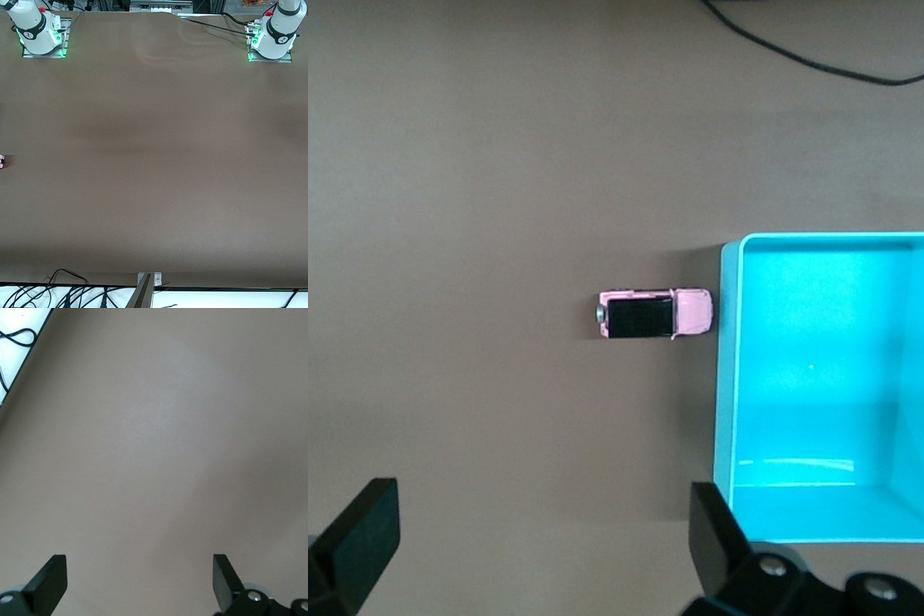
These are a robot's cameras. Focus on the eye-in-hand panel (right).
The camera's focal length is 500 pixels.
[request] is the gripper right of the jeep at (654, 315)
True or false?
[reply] false
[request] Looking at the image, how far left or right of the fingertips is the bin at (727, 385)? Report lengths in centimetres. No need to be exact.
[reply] Looks like 17 centimetres to the right.
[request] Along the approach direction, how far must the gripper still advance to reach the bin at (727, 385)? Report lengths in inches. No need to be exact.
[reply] Roughly 14 inches ahead of the tips.
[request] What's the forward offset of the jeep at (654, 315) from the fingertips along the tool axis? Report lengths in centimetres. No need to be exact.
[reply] Around 37 centimetres to go.
